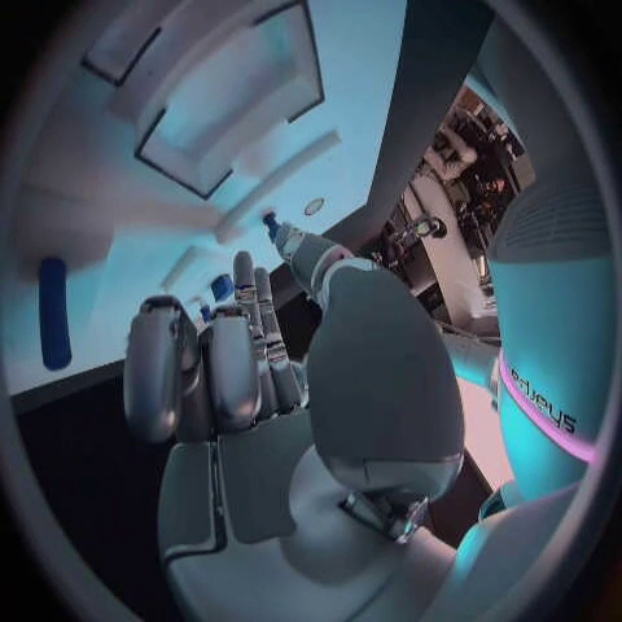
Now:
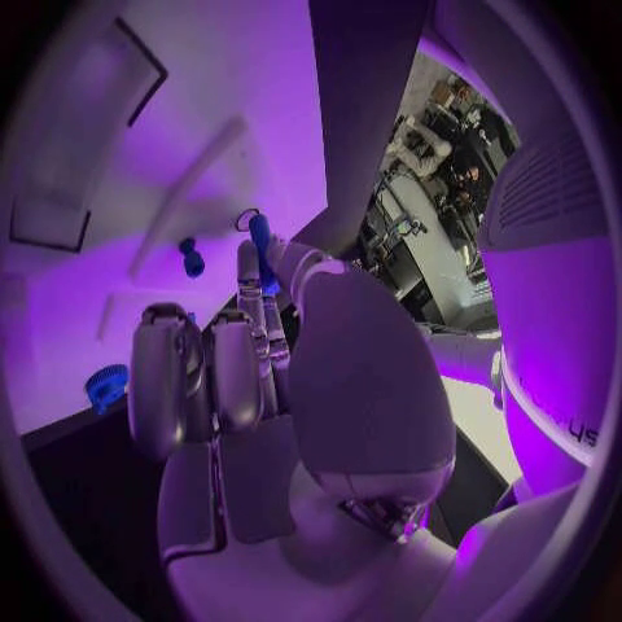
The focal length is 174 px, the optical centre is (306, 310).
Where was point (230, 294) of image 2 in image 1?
[275, 267]
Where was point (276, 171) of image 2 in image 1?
[343, 174]
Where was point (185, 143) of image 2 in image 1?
[297, 142]
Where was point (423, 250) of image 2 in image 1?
[439, 253]
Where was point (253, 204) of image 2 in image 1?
[322, 194]
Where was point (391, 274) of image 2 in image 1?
[407, 271]
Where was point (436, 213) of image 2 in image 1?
[456, 218]
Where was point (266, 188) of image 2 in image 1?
[332, 185]
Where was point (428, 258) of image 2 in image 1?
[443, 262]
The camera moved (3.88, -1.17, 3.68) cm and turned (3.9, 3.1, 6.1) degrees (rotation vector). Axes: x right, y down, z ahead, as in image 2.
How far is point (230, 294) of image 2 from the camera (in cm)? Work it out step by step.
Match in image 1: (275, 267)
Lens distortion: too large to triangulate
Estimated depth ≈ 22.5 cm
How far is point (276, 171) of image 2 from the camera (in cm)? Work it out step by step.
Match in image 1: (343, 174)
Lens distortion: too large to triangulate
Estimated depth ≈ 11.5 cm
